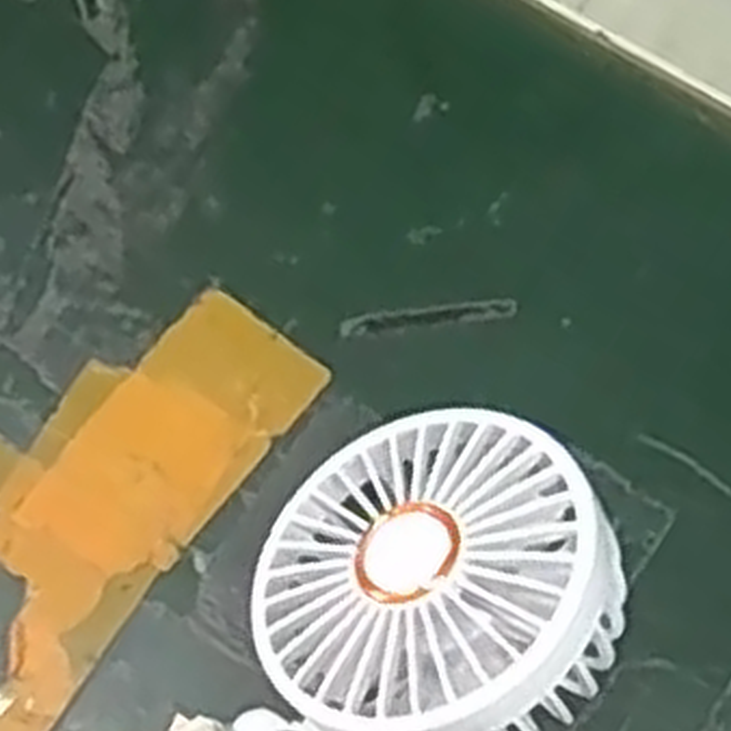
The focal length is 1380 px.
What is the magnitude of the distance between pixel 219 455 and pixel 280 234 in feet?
0.23

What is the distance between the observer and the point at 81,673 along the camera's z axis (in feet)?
1.20

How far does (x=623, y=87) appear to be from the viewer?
42.7 cm

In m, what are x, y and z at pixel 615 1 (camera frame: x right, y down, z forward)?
(0.075, -0.108, 0.435)

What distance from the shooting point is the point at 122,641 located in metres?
0.37

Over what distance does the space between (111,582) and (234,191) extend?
12.2cm

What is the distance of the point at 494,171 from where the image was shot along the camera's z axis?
1.380 ft

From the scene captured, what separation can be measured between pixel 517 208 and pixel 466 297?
3.2cm

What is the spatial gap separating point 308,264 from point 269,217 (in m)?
0.02

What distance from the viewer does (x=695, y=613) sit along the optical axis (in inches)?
15.14

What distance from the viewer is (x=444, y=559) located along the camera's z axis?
322 millimetres

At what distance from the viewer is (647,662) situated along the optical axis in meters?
0.38

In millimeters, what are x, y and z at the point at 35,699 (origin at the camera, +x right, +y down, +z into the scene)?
(-89, 90, 362)

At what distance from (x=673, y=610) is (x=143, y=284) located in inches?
6.97

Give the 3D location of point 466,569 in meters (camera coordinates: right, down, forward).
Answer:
(0.023, 0.048, 0.319)

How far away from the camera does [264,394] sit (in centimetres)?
39.5

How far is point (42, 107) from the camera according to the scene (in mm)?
416
